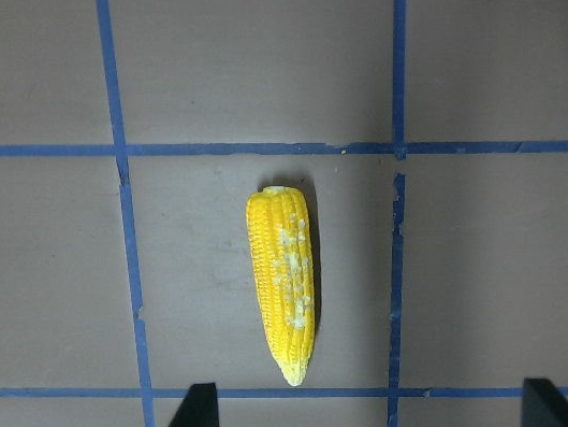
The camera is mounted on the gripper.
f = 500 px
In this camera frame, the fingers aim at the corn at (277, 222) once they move up.
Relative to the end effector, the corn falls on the left.
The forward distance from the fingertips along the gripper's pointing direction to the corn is 239 mm.
